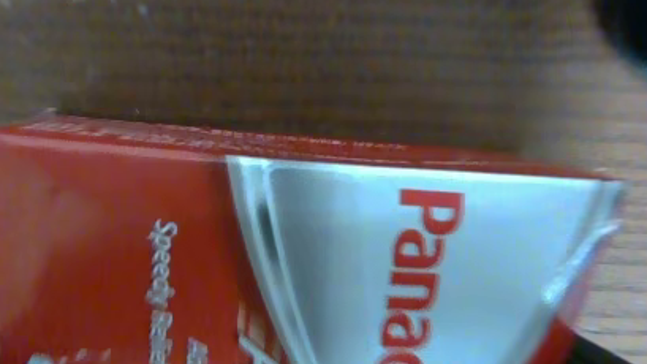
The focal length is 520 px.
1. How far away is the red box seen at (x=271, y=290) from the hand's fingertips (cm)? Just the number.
3.2
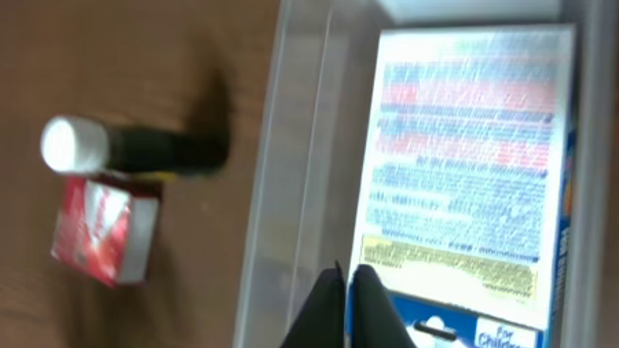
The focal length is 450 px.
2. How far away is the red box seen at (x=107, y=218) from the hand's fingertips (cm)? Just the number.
30.6
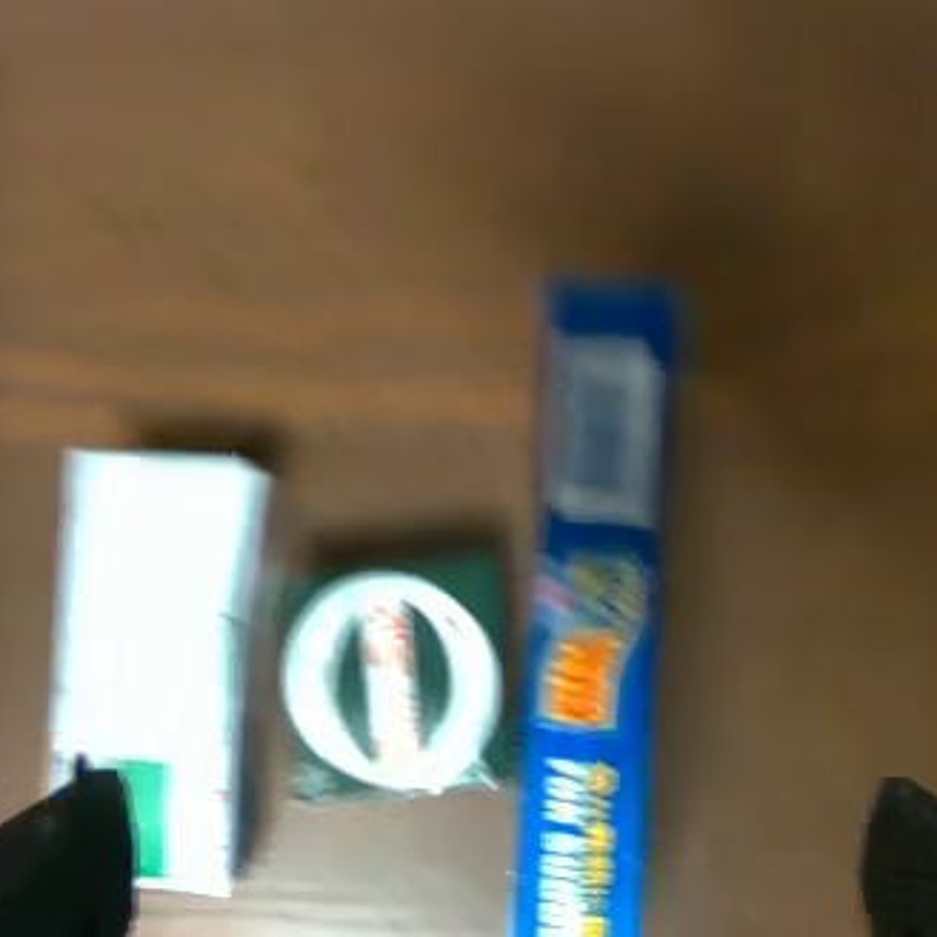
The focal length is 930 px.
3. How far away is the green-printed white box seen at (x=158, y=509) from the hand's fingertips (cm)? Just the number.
19.3
